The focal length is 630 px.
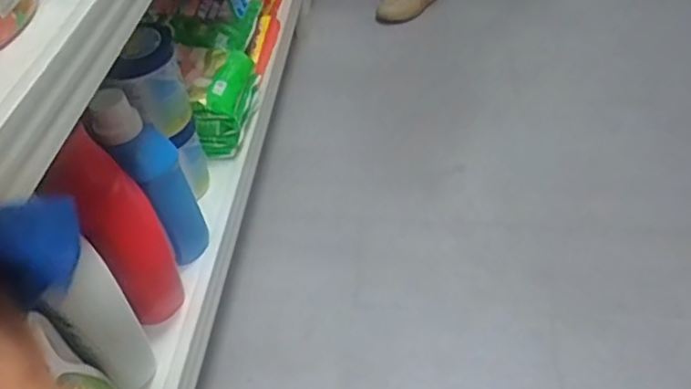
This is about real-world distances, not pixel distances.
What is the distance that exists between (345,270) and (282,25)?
590 millimetres

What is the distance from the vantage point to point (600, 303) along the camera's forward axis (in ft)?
3.40

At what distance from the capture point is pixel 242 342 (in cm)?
97.9

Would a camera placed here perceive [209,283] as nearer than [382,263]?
Yes

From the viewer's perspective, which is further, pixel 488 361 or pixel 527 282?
pixel 527 282

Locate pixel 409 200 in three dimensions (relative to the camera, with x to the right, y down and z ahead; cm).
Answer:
(11.9, 1.1, 117.2)

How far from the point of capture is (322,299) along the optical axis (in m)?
1.05

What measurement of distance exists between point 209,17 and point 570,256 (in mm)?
816

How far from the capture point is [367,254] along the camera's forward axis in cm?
110.8

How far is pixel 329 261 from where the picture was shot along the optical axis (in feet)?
3.61

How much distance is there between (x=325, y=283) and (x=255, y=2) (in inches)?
23.82

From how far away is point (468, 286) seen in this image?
1088mm

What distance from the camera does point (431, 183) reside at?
1249mm

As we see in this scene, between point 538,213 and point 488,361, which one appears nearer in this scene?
point 488,361

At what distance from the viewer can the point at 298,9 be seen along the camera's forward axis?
5.030 ft

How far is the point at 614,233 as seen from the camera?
1.17 metres

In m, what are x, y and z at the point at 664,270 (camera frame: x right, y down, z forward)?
(0.558, 0.133, 1.111)

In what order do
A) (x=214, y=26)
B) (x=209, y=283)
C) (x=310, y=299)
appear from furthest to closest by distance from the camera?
(x=214, y=26) → (x=310, y=299) → (x=209, y=283)

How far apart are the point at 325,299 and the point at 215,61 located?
0.44 meters

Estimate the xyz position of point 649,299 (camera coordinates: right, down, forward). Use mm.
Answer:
(503, 174, 1050)

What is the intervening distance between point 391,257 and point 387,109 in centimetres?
57.3

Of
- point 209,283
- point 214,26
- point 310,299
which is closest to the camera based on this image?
point 209,283

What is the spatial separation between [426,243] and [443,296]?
97 millimetres
